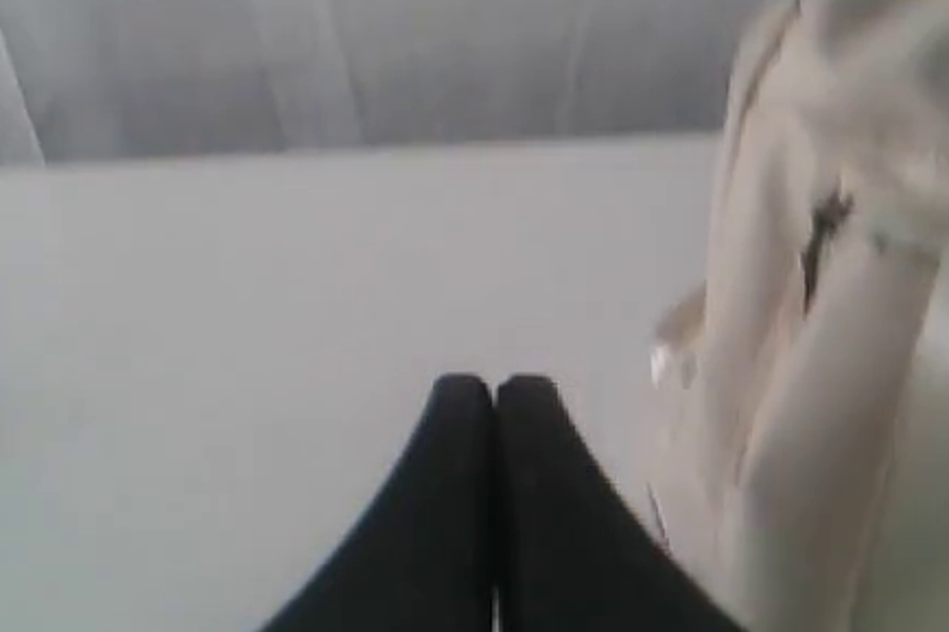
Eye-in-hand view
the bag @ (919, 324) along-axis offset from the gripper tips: 11.6 centimeters
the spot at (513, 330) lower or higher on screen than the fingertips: Higher
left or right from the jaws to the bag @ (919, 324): Right
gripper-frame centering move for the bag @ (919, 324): 9.8 centimeters to the right, then 4.8 centimeters down
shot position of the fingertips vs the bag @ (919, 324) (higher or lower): Lower
